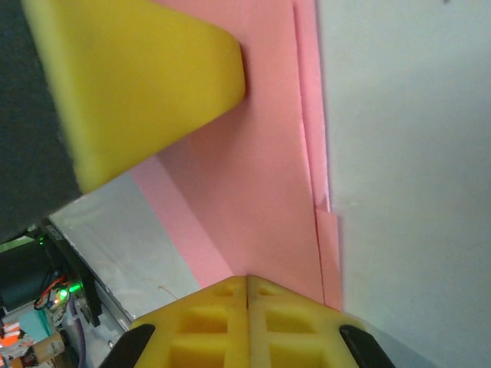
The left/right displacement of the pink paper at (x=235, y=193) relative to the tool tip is 4 mm to the left.
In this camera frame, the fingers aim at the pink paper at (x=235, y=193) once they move up.
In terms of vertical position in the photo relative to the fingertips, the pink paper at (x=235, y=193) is further up.
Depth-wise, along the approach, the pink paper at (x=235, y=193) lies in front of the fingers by 8 mm.
